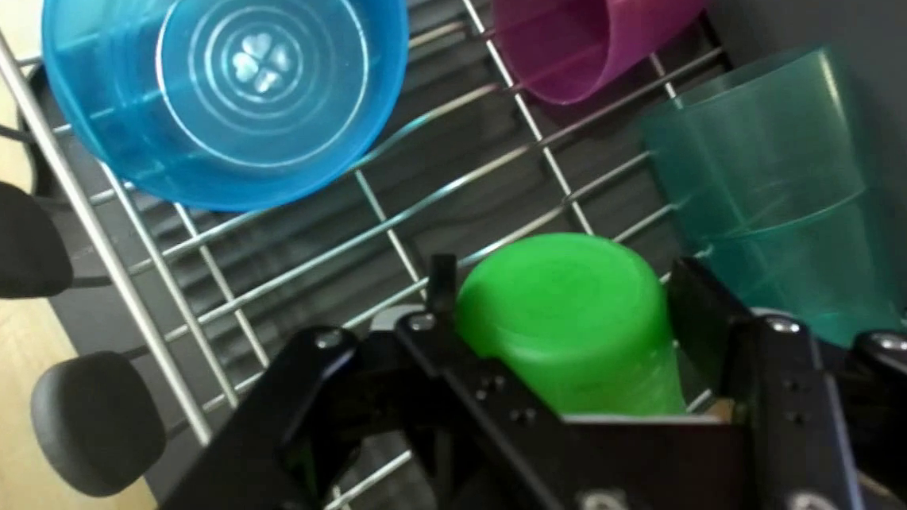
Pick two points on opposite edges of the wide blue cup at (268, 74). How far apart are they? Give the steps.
Real span: about 11.6 cm
Edge pixels: (48, 74), (403, 74)
Span in pixels = 403 - 48 = 355 px
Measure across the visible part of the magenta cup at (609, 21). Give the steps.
Real span: about 9.5 cm
Edge pixels: (494, 21), (692, 21)
Span in pixels = 692 - 494 = 198 px
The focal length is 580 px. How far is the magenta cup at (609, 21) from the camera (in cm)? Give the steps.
Distance from the camera = focal length * real span / span in pixels = 580 * 9.5 / 198 = 27.8 cm
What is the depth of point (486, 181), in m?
0.30
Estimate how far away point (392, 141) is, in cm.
27.9
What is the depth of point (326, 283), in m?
0.27
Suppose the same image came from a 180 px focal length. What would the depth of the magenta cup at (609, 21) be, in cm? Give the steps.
Distance from the camera = focal length * real span / span in pixels = 180 * 9.5 / 198 = 8.6 cm
